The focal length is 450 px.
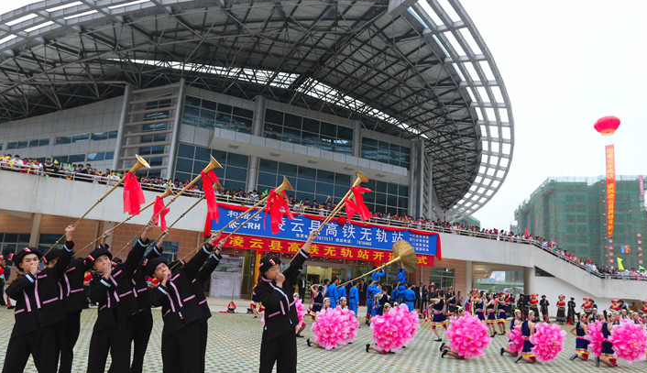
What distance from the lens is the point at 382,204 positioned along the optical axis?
30386 millimetres

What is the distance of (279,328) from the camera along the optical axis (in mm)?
4277

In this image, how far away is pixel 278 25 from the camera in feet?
68.4

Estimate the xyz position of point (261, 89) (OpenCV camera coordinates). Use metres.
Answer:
(-3.78, -6.01, 28.12)

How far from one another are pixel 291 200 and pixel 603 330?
47.9 ft

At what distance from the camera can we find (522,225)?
246 feet

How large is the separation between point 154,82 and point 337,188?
504 inches

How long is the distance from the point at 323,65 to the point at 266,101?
19.5ft

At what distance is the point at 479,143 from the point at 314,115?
37.6ft

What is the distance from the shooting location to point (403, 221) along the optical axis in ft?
74.9

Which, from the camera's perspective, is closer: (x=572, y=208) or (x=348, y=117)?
(x=348, y=117)

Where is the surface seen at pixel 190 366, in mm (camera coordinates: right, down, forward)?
(-1202, 1631, 4121)

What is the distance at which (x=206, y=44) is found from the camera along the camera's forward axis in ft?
76.4

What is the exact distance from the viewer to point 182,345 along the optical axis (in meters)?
4.23

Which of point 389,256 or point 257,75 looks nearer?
point 389,256

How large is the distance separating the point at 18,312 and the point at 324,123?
2651cm

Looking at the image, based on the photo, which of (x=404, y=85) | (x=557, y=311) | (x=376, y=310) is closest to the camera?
(x=376, y=310)

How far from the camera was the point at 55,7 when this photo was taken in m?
18.3

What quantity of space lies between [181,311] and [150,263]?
706mm

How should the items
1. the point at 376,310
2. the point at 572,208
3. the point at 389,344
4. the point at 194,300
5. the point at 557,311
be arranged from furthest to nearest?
1. the point at 572,208
2. the point at 557,311
3. the point at 376,310
4. the point at 389,344
5. the point at 194,300

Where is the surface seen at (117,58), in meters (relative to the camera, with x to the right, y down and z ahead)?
(-10.50, -6.58, 23.79)

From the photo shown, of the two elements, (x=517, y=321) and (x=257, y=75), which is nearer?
(x=517, y=321)

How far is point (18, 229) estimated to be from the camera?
74.4ft
